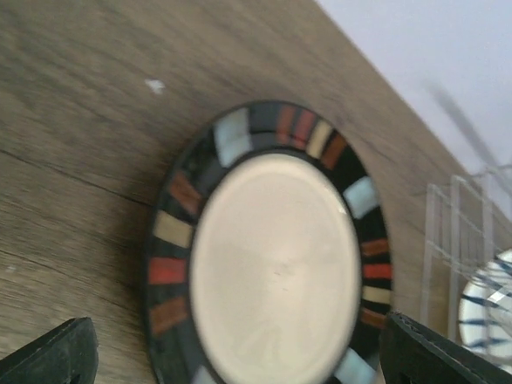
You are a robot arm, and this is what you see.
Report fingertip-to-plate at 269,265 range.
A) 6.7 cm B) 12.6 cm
B
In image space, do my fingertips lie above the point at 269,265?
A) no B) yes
A
